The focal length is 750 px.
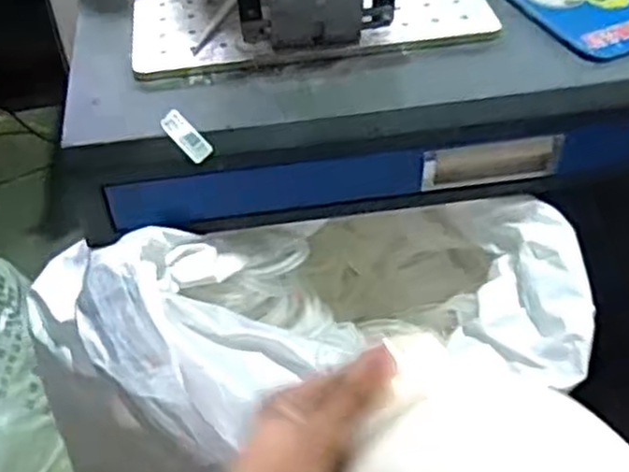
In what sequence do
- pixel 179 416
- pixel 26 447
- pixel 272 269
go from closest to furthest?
pixel 179 416 → pixel 272 269 → pixel 26 447

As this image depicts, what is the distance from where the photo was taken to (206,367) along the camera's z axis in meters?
0.484

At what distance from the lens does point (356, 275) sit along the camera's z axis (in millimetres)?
707

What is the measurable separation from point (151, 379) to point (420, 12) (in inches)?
14.19

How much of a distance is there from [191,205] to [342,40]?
176 millimetres

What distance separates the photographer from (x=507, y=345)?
568 millimetres

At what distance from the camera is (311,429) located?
0.361 meters

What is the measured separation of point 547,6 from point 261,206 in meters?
0.287

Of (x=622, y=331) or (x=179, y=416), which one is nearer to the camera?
(x=179, y=416)

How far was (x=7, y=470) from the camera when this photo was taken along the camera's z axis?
3.105ft

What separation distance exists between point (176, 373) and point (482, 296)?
0.845ft

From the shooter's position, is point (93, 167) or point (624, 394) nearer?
point (93, 167)

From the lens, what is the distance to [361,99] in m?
0.563

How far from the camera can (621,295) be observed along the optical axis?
3.227 ft

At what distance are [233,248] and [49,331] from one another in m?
0.160

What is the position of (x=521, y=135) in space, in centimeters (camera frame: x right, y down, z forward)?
(15.7, -7.8, 58.3)

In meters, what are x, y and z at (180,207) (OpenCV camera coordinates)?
(-0.104, -0.023, 0.576)

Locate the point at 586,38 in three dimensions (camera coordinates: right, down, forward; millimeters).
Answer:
(208, -152, 584)

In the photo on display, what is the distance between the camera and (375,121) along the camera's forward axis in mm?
562

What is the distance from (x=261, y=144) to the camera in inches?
21.25

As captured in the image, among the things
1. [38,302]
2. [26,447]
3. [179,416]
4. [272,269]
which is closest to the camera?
[179,416]

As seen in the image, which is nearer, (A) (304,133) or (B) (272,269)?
(A) (304,133)

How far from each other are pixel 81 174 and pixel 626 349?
76.0cm
